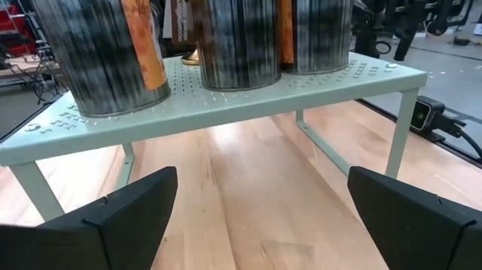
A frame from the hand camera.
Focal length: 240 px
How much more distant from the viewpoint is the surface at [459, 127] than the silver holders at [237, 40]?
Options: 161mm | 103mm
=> 161mm
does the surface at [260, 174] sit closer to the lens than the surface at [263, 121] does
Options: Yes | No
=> Yes
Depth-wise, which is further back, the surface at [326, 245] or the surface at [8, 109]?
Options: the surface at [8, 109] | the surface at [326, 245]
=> the surface at [8, 109]
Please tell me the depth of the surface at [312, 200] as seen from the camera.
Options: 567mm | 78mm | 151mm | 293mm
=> 293mm
